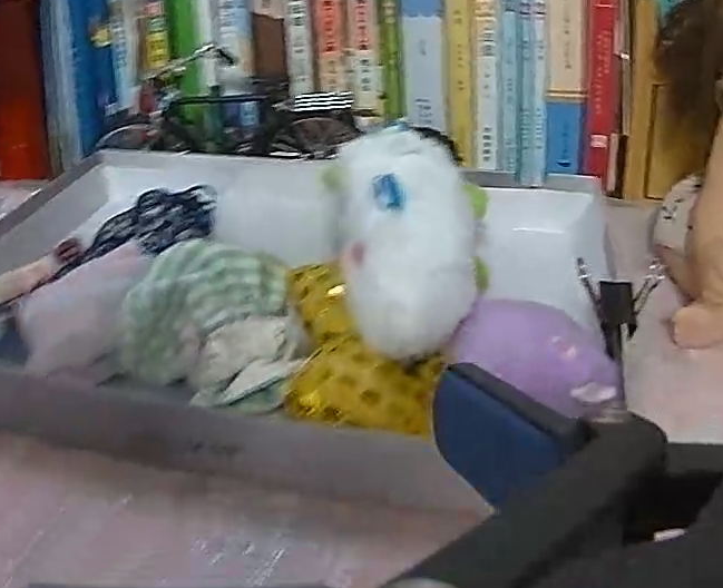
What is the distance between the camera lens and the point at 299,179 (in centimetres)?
40.8

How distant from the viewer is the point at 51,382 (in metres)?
0.28

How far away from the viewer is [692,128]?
0.43 m

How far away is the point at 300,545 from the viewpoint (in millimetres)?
261

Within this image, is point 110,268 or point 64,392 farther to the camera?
point 110,268

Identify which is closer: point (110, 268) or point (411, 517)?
point (411, 517)

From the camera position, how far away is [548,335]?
0.906ft

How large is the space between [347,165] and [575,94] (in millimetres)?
257

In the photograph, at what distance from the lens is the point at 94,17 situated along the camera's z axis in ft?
1.56

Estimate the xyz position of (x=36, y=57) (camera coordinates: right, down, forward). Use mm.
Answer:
(-208, -152, 491)

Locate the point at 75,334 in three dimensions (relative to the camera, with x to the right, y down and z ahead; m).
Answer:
(-0.111, 0.018, 0.312)

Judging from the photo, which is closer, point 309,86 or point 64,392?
point 64,392

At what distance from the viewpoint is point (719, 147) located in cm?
38.0

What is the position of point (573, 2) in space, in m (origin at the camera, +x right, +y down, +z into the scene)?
(0.132, -0.166, 0.463)

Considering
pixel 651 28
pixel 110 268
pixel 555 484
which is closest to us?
pixel 555 484

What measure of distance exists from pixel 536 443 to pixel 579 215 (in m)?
0.35

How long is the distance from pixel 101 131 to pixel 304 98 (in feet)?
0.47

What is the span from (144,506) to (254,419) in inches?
2.02

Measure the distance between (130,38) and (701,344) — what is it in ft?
1.21

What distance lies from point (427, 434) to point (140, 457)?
4.06 inches

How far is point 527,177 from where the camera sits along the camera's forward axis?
1.727 feet

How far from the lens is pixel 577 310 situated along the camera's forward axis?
37.3 centimetres

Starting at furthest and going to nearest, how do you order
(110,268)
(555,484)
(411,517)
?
(110,268), (411,517), (555,484)
